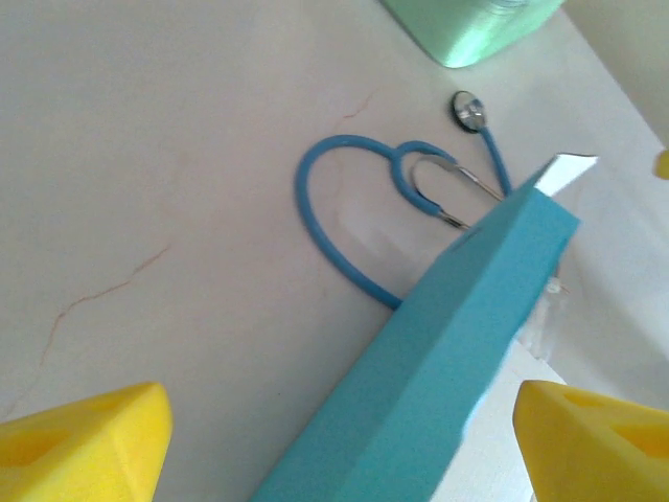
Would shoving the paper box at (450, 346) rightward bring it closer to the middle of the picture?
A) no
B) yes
A
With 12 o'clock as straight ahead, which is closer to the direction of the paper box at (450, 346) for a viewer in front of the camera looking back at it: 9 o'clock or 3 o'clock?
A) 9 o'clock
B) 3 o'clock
A
